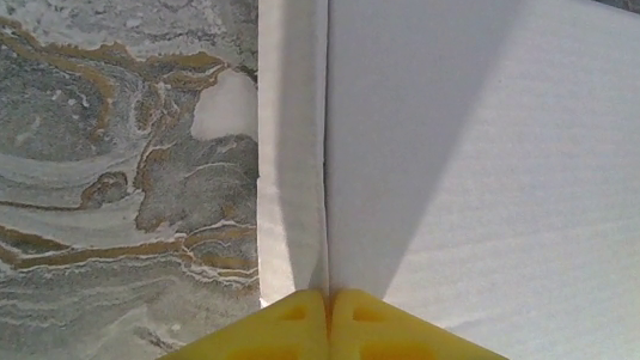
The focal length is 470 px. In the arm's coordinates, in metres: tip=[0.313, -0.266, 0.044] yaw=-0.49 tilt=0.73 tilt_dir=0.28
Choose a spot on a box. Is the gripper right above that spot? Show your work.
Box: at (505, 154)
Spot straight below the gripper: (274, 292)
Offset right in the image ≈ 0.062 m
Offset up in the image ≈ 0.033 m
Image right, in the arm's axes = (cos(yaw), sin(yaw)) = (cos(-0.49), sin(-0.49)) = (0.882, -0.471)
Image up, in the arm's axes = (-sin(yaw), cos(yaw)) = (0.471, 0.882)
Move = offset right · image right + offset up · image up = 0.062 · (0.882, -0.471) + 0.033 · (0.471, 0.882) = (0.070, 0.000) m
Target = tip + move = (0.313, -0.266) + (0.070, 0.000) = (0.383, -0.266) m
Distance to move = √(0.070² + 0.000²) = 0.070 m
Lined up (within 0.02 m)? 0.070 ≥ 0.02, so no
